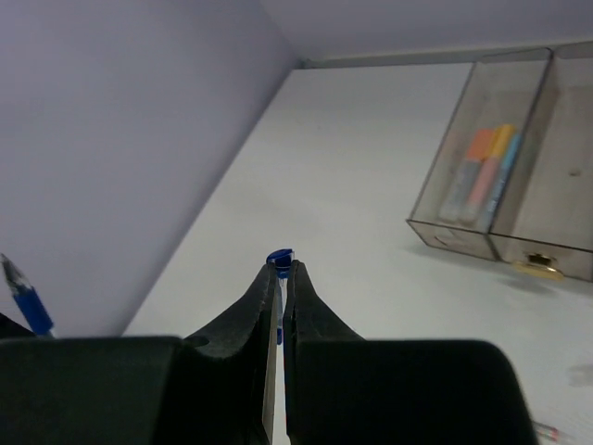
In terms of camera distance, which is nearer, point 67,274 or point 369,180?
point 369,180

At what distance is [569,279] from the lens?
32.5 cm

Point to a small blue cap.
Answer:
[280,255]

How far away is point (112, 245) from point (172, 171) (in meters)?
0.18

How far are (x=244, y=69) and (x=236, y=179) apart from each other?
0.23m

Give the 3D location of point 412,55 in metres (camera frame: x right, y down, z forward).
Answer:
(0.186, -0.276, 0.590)

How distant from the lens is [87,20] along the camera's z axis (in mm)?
546

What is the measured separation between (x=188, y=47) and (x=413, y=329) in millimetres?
599

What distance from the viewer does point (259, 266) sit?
0.56 metres

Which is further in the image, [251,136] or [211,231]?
[251,136]

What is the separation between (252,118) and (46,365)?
792 millimetres

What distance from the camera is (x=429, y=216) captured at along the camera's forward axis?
408 mm

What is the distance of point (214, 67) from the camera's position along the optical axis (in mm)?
695

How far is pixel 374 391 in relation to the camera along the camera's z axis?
31 mm

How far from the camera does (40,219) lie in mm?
581

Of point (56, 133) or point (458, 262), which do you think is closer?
point (458, 262)

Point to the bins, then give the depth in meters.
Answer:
(445, 233), 0.365 meters

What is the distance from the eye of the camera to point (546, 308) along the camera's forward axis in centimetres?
32.5

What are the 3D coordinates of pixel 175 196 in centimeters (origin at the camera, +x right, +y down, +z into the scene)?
(-24.1, -5.7, 72.0)
